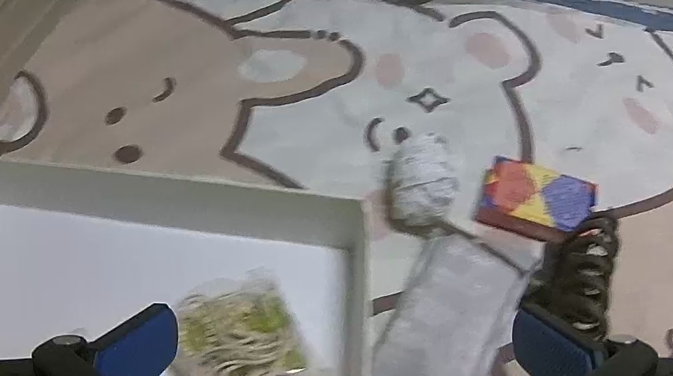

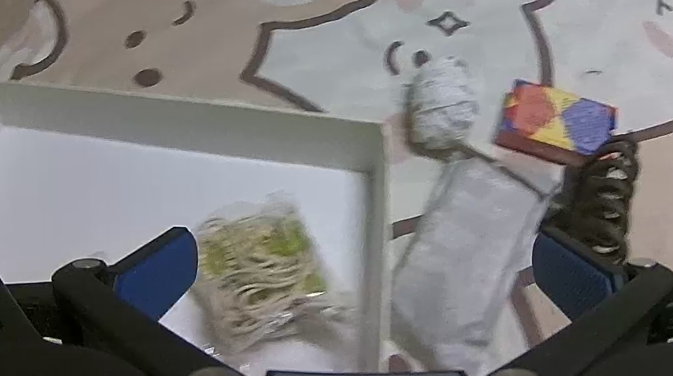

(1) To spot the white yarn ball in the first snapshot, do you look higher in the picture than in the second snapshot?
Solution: No
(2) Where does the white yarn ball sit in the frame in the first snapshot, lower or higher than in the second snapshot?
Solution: Lower
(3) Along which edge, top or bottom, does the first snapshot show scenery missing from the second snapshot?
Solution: Top
